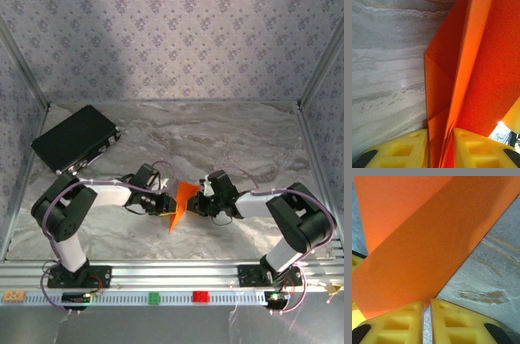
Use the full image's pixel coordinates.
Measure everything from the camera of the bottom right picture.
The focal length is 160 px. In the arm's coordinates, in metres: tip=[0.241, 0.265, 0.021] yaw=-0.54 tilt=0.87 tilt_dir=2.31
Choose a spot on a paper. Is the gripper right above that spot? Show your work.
Paper: pixel (429, 231)
Where the gripper would land: (431, 305)
Error right in the picture ≈ 0.002 m
Error up in the picture ≈ 0.045 m
Picture right, in the arm's axes = (cos(yaw), sin(yaw)) = (cos(-0.54), sin(-0.54)) = (0.858, -0.514)
Picture up, in the arm's axes = (-sin(yaw), cos(yaw)) = (0.514, 0.858)
Move = error right × picture right + error up × picture up = 0.002 × (0.858, -0.514) + 0.045 × (0.514, 0.858) = (0.025, 0.038) m
Target = tip + move = (0.241, 0.265) + (0.025, 0.038) = (0.266, 0.303) m
Distance to move = √(0.025² + 0.038²) = 0.045 m
Lined up (within 0.02 m)? 0.045 ≥ 0.02, so no
